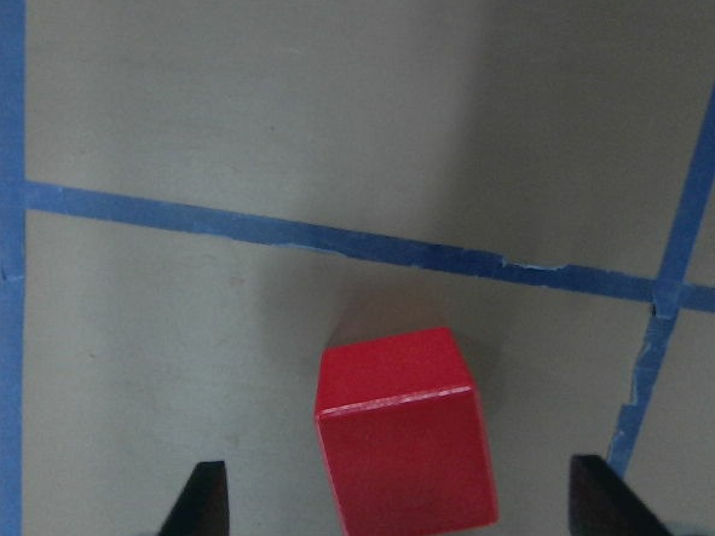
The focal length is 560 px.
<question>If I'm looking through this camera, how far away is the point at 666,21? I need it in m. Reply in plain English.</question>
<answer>The range from the camera to the point at 666,21 is 0.165 m.</answer>
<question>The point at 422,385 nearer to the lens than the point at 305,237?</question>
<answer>Yes.</answer>
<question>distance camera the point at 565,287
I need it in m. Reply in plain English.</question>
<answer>From the viewpoint of this photo, the point at 565,287 is 0.188 m away.</answer>
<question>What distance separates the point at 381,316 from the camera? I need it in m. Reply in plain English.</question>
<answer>From the look of it, the point at 381,316 is 0.191 m from the camera.</answer>
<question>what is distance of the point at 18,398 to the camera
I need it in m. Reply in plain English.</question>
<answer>The distance from the camera to the point at 18,398 comes out to 0.200 m.</answer>
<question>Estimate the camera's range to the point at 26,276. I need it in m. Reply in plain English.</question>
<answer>The distance between the lens and the point at 26,276 is 0.187 m.</answer>
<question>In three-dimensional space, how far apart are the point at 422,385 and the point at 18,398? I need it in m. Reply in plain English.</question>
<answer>Measured point to point, the point at 422,385 and the point at 18,398 are 0.148 m apart.</answer>
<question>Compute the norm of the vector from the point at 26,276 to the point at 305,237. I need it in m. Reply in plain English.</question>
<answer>The straight-line distance between the point at 26,276 and the point at 305,237 is 0.095 m.</answer>
